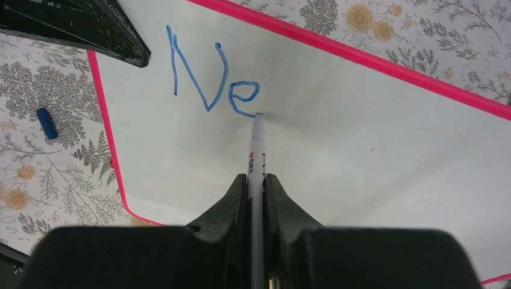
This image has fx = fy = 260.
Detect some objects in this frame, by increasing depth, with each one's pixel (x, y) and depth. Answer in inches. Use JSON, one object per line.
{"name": "whiteboard with pink edge", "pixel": [354, 138], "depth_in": 6.9}
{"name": "blue marker cap", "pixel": [43, 115], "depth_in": 13.6}

